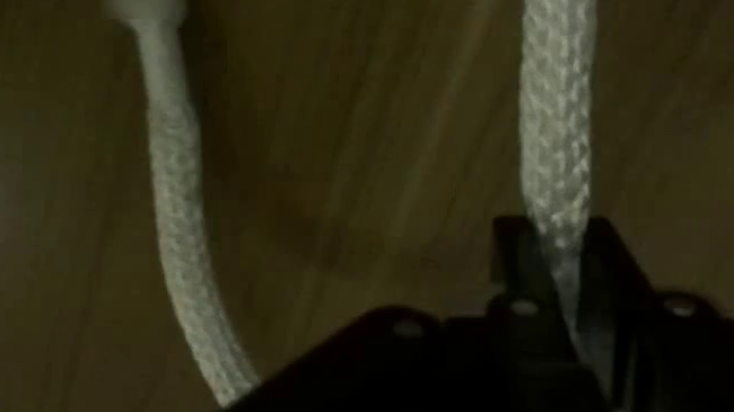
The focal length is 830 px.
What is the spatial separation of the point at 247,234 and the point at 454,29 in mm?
94

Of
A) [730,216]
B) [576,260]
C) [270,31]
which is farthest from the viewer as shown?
[730,216]

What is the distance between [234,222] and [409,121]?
66 millimetres

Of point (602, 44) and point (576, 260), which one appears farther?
point (602, 44)

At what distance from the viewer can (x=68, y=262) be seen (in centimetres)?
27.7

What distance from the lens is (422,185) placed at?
267 mm

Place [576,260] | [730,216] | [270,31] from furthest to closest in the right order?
[730,216], [270,31], [576,260]

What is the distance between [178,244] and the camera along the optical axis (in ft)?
0.841

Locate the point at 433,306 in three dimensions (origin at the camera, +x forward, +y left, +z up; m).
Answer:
(0.285, -0.023, -0.034)

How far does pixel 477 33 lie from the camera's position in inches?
9.71

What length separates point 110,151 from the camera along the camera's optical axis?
261 mm

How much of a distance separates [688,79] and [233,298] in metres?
0.164

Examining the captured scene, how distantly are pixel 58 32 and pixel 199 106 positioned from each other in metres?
0.046

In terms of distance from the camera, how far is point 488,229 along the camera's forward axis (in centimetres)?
27.3

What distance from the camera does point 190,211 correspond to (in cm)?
25.5

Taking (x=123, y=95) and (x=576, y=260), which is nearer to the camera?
(x=576, y=260)

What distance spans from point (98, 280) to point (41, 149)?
0.048m

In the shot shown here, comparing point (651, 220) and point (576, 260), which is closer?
point (576, 260)

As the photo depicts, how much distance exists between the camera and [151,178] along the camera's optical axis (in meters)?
0.264

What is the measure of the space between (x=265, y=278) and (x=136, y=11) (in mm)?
97

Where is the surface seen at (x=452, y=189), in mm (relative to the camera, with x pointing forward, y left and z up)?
(268, -28, 6)

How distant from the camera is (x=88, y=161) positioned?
263mm

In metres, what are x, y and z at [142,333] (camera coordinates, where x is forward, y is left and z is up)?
(0.289, 0.076, -0.043)
